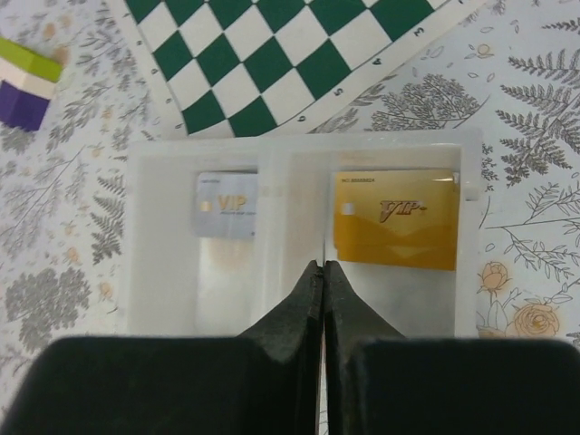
What's the camera depth reading for pixel (236, 129)?
A) 158 millimeters
B) 346 millimeters
B
depth from camera for pixel (168, 74)
A) 385 millimeters
B) 193 millimeters
C) 273 millimeters
A
How far would I have to move to get from pixel (236, 129) to pixel (168, 74) in a straight line?
A) 335 millimeters
B) 54 millimeters
C) 183 millimeters
D) 100 millimeters
D
which of pixel (519, 53) and pixel (193, 296) does the camera see from farther away
A) pixel (519, 53)
B) pixel (193, 296)
B
